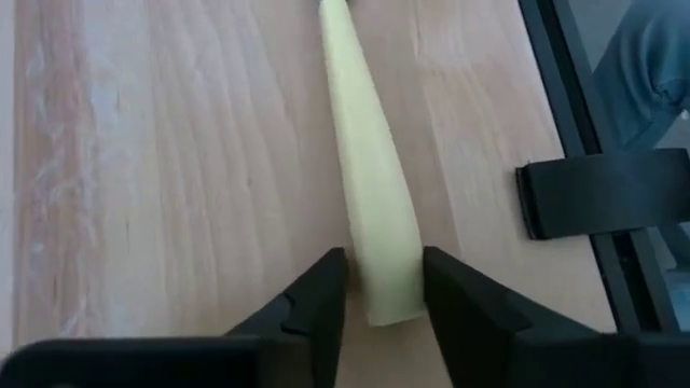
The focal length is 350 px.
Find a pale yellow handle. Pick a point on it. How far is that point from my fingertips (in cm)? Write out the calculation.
Where the fingertips would meet: pixel (380, 259), depth ~ 11.0 cm
Pale yellow handle: pixel (384, 230), depth ~ 10.4 cm
Ahead = object depth - fingertip depth = 10.4 - 11.0 = -0.6 cm
Right of the fingertips ~ 0.1 cm
Down from the fingertips ~ -1.0 cm
Straight-line distance = sqrt(ahead**2 + right**2 + down**2) = sqrt((-0.6)**2 + 0.1**2 + (-1.0)**2) = 1.2 cm
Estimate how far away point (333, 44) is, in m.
0.119
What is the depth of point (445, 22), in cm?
12.7
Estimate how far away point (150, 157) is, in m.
0.116
